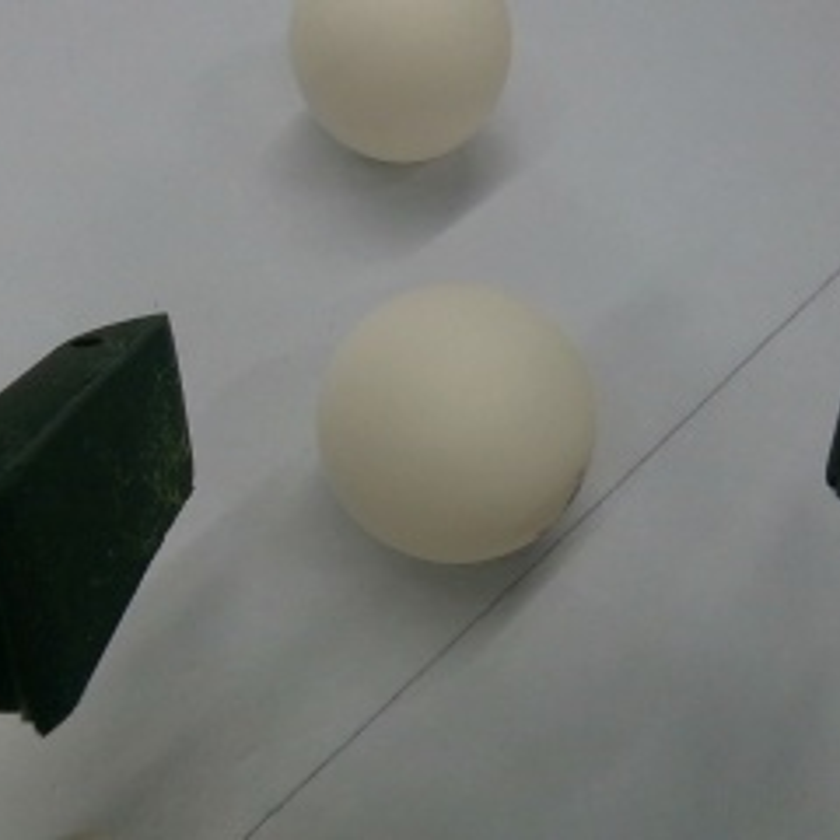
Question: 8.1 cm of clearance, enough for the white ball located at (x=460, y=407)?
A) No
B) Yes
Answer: B

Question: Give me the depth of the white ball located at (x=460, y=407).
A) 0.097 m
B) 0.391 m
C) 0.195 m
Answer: A

